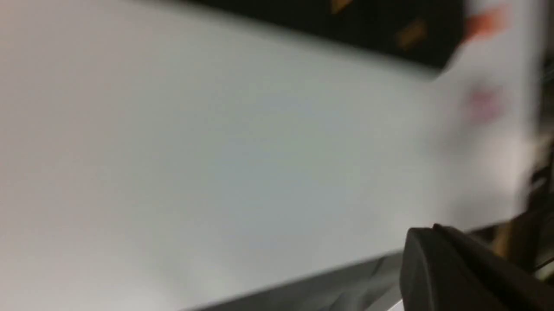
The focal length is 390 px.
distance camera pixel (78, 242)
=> 8.8 inches.
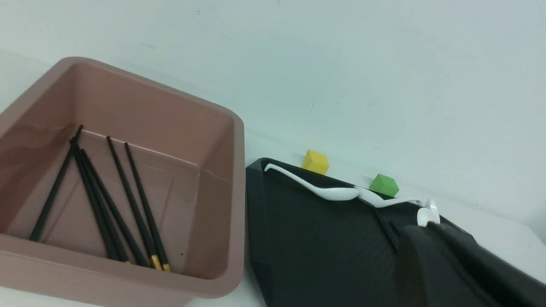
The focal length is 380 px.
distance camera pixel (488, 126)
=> 29.5 inches.
